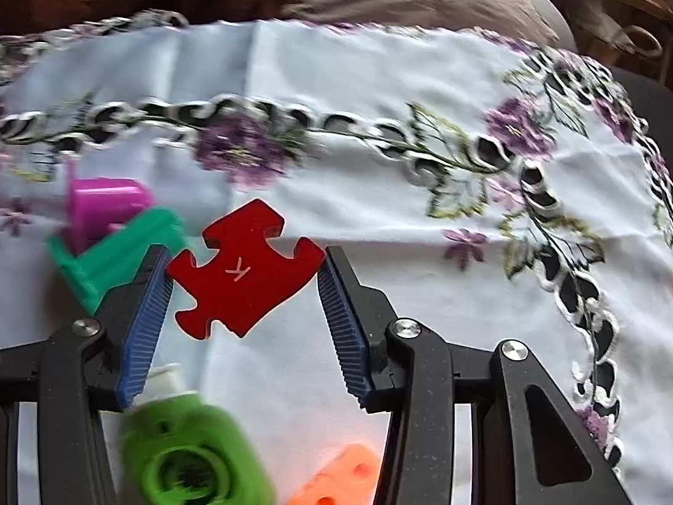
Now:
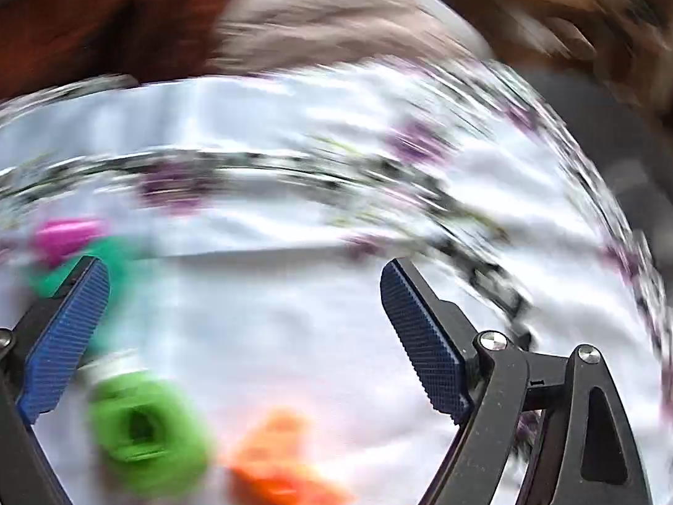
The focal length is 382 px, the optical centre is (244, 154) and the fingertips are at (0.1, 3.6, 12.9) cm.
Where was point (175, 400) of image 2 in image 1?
[233, 433]
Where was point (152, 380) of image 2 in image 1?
[206, 406]
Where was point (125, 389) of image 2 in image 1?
[173, 418]
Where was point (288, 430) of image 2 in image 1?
[364, 475]
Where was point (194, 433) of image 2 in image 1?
[253, 475]
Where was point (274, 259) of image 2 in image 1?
[362, 253]
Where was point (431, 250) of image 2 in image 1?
[532, 259]
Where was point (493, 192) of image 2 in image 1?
[589, 197]
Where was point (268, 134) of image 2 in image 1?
[355, 95]
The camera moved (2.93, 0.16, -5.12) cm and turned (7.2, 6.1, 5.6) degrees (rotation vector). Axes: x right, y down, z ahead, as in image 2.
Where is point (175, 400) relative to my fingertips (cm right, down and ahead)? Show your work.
Same point in image 1: (233, 433)
Lens distortion: too large to triangulate
Depth by eye ≈ 14.7 cm
Right of the camera ≈ -3.2 cm
Down from the camera ≈ 11.3 cm
From the fingertips = (right, down, depth) − fingertips = (-3.2, 11.3, 14.7) − (0.1, 3.6, 12.9) = (-3.3, 7.7, 1.8) cm
Would closing now pinch that exact spot? no
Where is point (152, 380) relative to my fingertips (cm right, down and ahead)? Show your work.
Same point in image 1: (206, 406)
Lens distortion: large, but it mostly cancels out here
With the camera's turn undone = (206, 406) rotated by (-7.2, -6.1, -5.6) degrees = (189, 491)
Shift in y = 491 − 380 = 111 px
Pixels from centre = 491 − 154 = 337 px
Depth = (focal length × move down − pixels from centre × move ahead) / shift = (382 × 0.16 − 337 × (-5.12)) / 111 = (61.12 − (-1725.44)) / 111 = 1786.56 / 111 = 16.1 cm
Right of the camera ≈ -4.6 cm
Down from the camera ≈ 11.2 cm
From the fingertips = (right, down, depth) − fingertips = (-4.6, 11.2, 16.1) − (0.1, 3.6, 12.9) = (-4.7, 7.6, 3.2) cm
Would closing now pinch that exact spot? no
